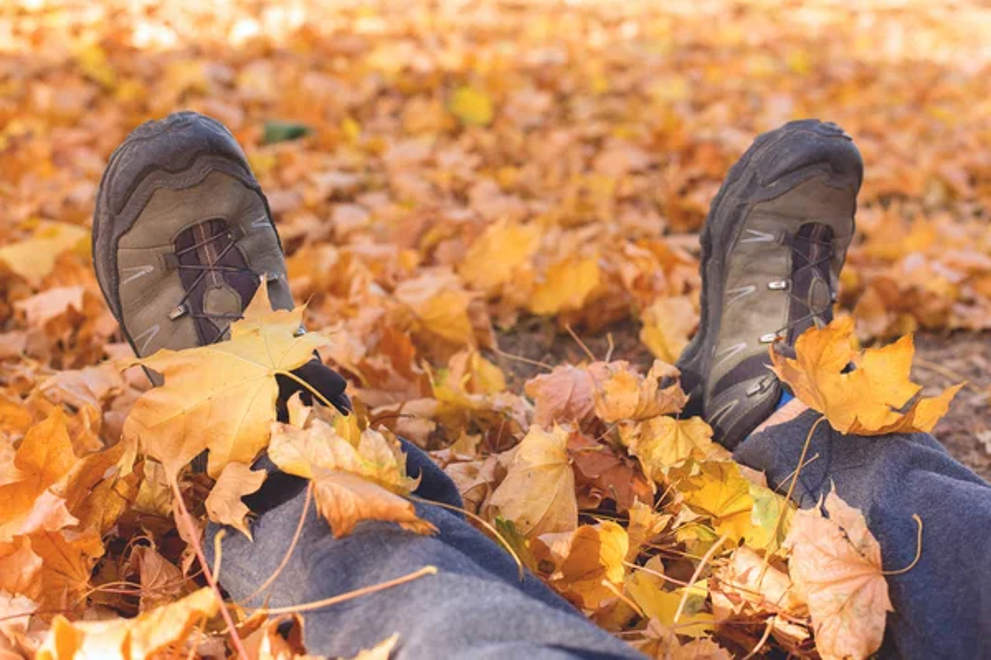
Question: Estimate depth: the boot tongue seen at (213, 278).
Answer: roughly 96.9cm

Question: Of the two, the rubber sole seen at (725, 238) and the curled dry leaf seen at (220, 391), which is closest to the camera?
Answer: the curled dry leaf

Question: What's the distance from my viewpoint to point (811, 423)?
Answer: roughly 90.3cm

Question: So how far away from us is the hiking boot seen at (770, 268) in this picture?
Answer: roughly 104.8cm

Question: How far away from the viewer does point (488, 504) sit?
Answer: roughly 88.2cm

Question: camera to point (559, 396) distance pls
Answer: roughly 98.8cm

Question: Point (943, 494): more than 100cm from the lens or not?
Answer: no

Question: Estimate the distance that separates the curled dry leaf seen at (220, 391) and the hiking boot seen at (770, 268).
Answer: roughly 43.6cm

